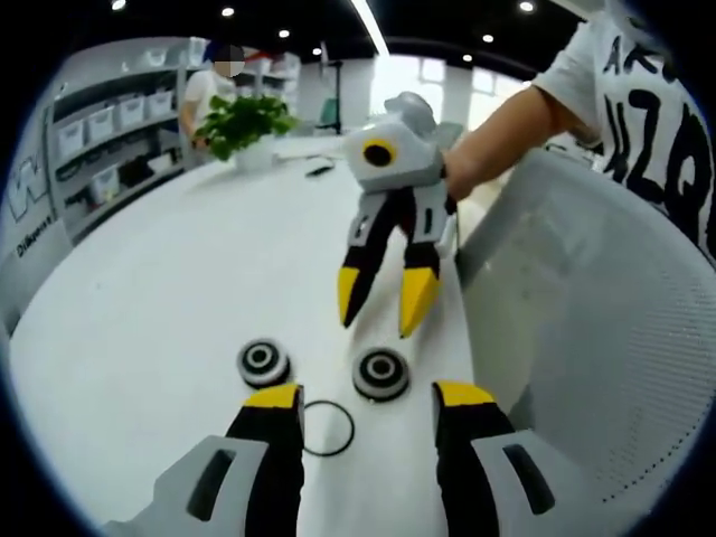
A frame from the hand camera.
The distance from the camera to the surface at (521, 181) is two hundred twenty-four millimetres.
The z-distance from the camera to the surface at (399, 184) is two hundred millimetres.
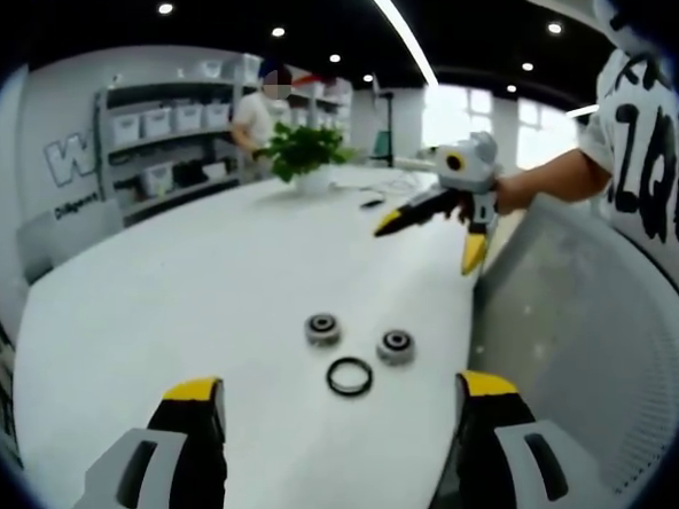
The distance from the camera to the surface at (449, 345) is two hundred fifty-four millimetres.
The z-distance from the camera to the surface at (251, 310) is three hundred eighteen millimetres.
